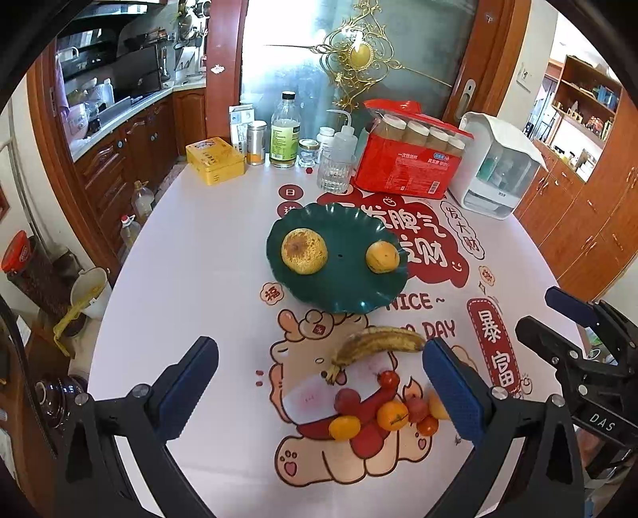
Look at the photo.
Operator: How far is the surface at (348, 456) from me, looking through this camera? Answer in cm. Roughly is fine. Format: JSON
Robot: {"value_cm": 23}
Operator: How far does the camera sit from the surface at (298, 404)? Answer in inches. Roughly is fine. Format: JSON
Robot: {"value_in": 11}
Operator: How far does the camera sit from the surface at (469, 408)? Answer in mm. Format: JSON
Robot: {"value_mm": 61}
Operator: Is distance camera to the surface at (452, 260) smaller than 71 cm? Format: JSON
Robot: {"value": true}
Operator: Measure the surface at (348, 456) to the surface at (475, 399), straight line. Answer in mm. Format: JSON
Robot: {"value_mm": 251}
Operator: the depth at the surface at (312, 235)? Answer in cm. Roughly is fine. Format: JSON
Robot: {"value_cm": 36}
